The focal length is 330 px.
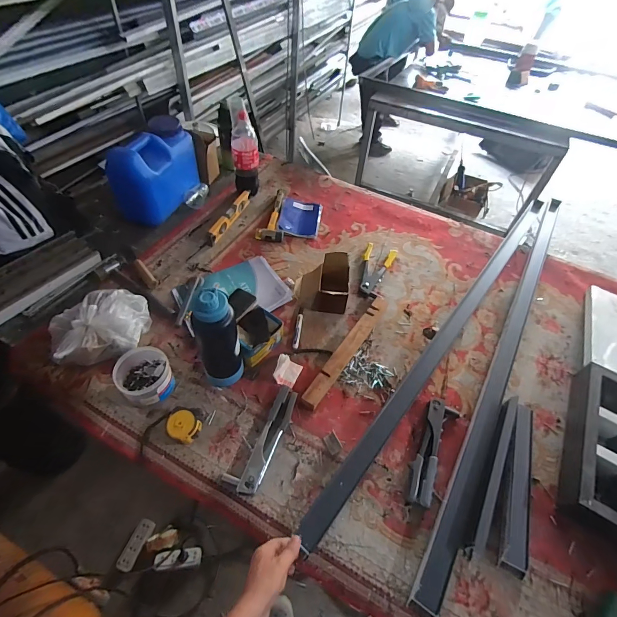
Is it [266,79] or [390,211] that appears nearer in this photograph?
[390,211]

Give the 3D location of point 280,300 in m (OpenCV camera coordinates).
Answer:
(-0.084, -0.025, 1.005)

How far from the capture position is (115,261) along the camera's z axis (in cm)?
104.3

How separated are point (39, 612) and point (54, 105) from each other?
1.558 metres

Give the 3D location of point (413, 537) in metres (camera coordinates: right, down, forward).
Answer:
(0.207, 0.450, 0.659)

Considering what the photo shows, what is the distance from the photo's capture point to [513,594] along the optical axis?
621 mm

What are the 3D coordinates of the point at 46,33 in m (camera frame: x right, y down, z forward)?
(-1.051, -1.105, 1.345)

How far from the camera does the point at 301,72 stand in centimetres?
241.2

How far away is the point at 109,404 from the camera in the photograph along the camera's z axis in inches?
30.55

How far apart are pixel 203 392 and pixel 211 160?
3.160 feet

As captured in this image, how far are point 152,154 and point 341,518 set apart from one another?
1140 millimetres

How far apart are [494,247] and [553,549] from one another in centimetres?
91.6

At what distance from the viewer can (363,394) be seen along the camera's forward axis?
84.9cm

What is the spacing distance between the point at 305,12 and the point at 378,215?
184.5 centimetres

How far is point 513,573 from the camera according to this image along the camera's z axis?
2.093 ft

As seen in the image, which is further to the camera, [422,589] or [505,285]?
[505,285]

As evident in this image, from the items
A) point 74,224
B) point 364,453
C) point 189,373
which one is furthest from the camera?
point 74,224

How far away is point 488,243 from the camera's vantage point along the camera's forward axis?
1246 mm

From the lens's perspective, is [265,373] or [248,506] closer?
[248,506]

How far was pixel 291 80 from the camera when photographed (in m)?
2.284

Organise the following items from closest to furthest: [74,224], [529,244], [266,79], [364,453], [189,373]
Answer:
[364,453] < [189,373] < [74,224] < [529,244] < [266,79]

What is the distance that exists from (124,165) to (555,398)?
55.34 inches

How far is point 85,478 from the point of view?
141.3 centimetres
